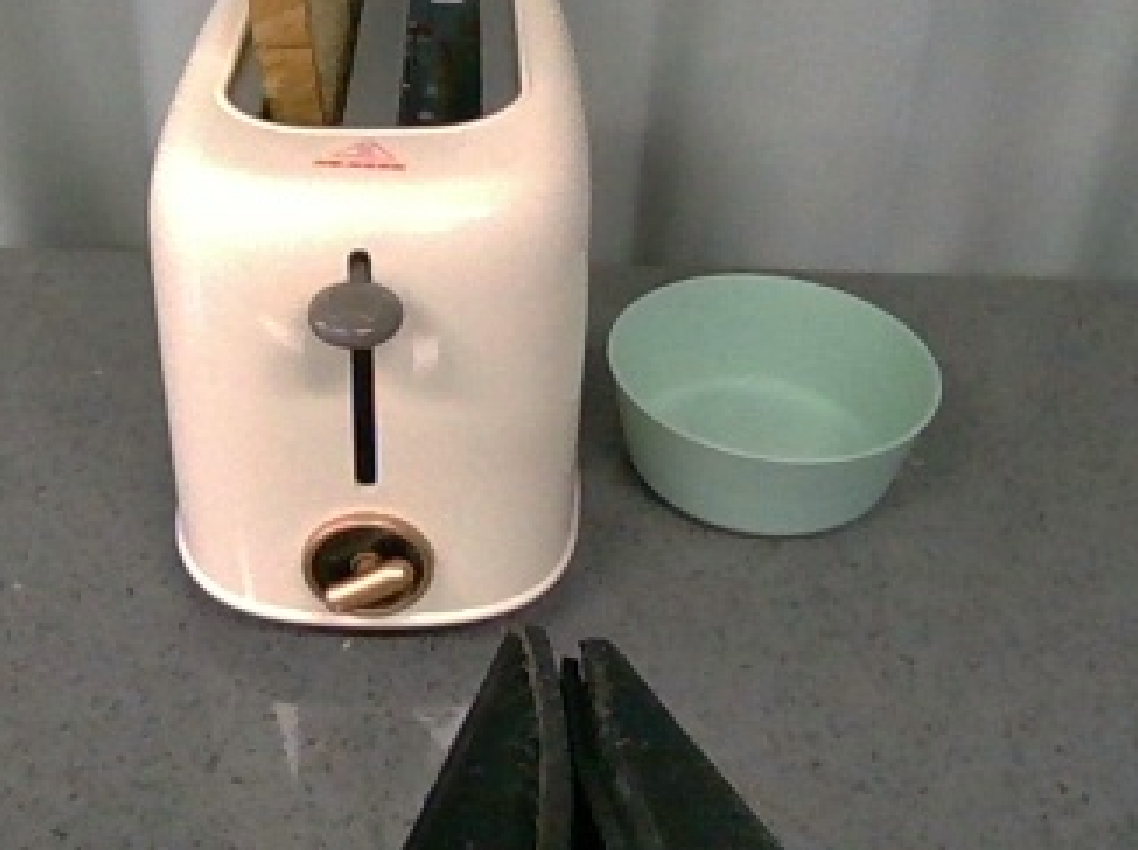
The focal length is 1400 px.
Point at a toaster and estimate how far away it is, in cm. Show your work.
Location: (372, 274)
Opposite edges: (155, 286), (586, 286)
Size in the image = 586 - 155 = 431 px
True size ~ 12.2 cm
Distance = focal length * true size / size in the image = 1400 * 12.2 / 431 = 39.6 cm
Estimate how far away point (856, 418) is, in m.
0.543
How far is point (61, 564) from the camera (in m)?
0.488
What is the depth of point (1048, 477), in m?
0.532
